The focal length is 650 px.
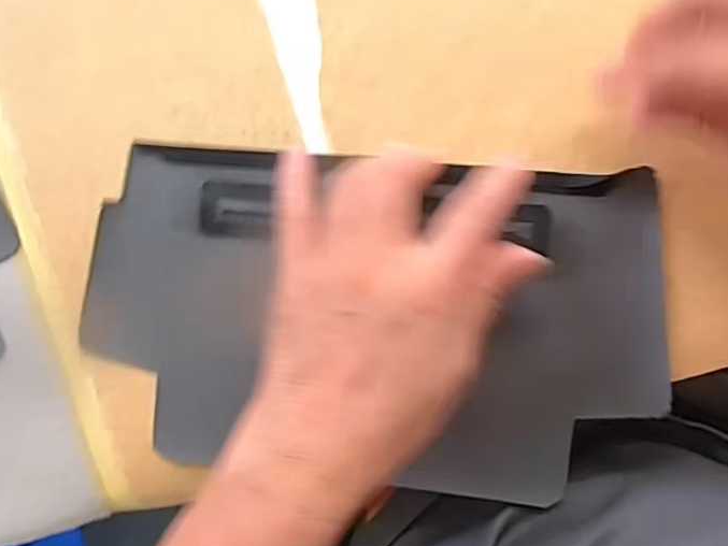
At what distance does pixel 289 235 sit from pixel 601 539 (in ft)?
0.670

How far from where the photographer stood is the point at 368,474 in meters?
0.244

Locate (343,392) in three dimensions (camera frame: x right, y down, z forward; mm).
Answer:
(-7, 45, 243)

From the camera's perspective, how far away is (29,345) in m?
0.371

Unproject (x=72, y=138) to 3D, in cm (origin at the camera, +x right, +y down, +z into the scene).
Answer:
(-15.1, -7.0, 35.1)

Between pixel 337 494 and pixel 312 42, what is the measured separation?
0.213 m

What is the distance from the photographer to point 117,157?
13.60 inches

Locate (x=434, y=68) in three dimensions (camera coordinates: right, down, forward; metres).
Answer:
(0.035, -0.100, 0.318)

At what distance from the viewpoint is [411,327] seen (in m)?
0.251

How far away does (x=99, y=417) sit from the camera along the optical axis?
1.191 feet

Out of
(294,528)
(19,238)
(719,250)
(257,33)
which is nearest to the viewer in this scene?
(294,528)

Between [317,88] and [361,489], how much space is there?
0.193 meters

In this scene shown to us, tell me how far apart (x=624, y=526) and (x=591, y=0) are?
0.249 m

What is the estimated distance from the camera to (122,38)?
0.342 metres

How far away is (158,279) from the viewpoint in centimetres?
35.0

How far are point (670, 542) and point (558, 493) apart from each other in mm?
54

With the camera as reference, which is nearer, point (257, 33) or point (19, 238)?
point (257, 33)

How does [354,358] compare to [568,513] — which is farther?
[568,513]

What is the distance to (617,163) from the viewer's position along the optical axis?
300 mm

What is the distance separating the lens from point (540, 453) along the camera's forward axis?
321 millimetres

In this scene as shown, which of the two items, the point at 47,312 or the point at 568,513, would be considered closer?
the point at 568,513

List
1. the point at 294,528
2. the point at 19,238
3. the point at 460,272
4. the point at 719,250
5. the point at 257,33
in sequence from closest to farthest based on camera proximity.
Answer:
the point at 294,528 < the point at 460,272 < the point at 719,250 < the point at 257,33 < the point at 19,238

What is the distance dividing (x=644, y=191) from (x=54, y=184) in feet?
0.986
